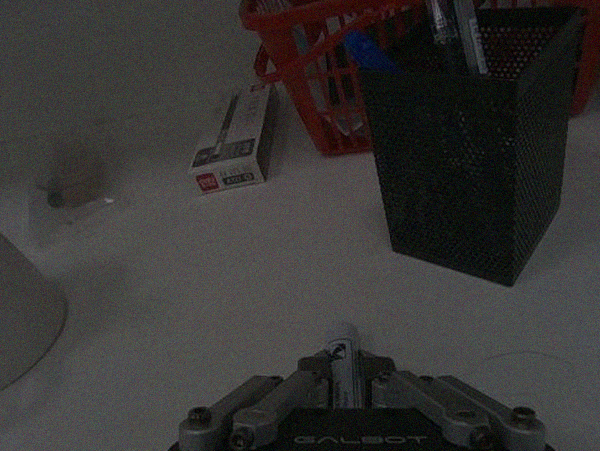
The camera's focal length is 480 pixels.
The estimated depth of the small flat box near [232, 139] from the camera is 39.6 centimetres.
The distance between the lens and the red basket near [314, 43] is 30.5 centimetres.
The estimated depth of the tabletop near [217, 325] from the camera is 27.2 centimetres.
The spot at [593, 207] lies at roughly 26.3 centimetres from the camera.
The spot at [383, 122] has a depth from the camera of 22.3 centimetres.
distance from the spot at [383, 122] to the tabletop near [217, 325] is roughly 14.3 centimetres
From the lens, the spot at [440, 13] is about 24.0 centimetres away.
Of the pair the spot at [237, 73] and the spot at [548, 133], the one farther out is the spot at [237, 73].
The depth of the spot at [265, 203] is 35.4 centimetres.
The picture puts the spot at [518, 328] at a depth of 21.8 centimetres.
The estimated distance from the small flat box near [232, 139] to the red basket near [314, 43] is 11.9 centimetres.
